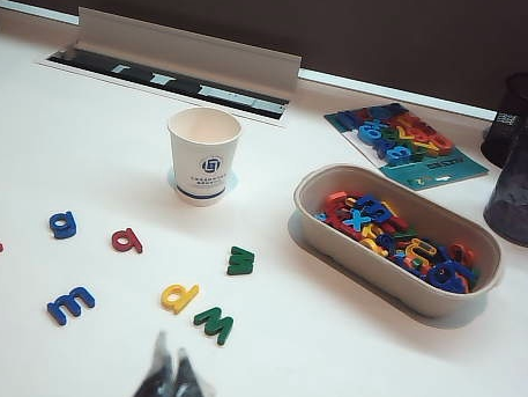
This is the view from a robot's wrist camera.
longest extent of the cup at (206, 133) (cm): 10.2
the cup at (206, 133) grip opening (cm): 6.0
